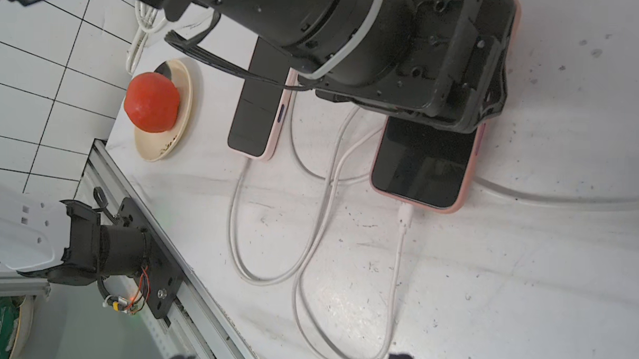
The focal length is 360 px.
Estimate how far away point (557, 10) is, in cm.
24.3
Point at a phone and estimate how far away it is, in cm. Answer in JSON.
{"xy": [263, 103], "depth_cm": 40.9}
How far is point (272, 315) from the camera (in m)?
0.354
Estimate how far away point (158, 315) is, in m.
0.459
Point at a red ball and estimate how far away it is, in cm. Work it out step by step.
Pixel: (154, 96)
Endpoints: (146, 131), (157, 73)
Size in the image = √((157 − 146)² + (131 − 73)²) = 59 px
Actual size ≈ 8.0 cm
Distance = focal length × actual size ÷ size in the image = 360 × 8.0 ÷ 59 = 48.8 cm
